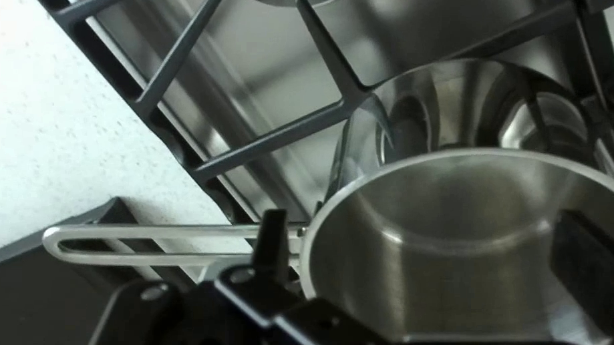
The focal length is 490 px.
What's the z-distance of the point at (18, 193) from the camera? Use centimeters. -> 48 centimeters
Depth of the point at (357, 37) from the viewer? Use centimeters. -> 36 centimeters
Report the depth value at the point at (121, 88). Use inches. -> 13 inches
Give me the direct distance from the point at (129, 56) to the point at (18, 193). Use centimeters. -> 22 centimeters
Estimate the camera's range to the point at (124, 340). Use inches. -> 4 inches
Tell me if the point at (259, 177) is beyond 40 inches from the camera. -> No
